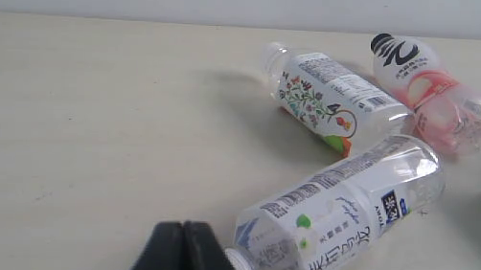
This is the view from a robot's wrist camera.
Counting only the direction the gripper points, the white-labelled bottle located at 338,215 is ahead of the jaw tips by 6.6 inches.
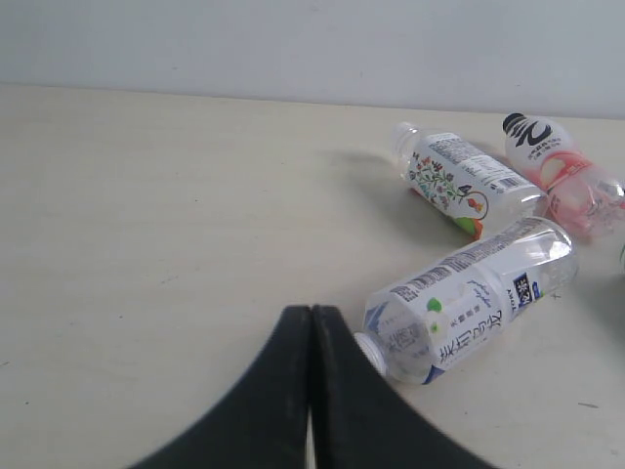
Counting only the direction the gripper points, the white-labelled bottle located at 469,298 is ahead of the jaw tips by 6.6 inches.
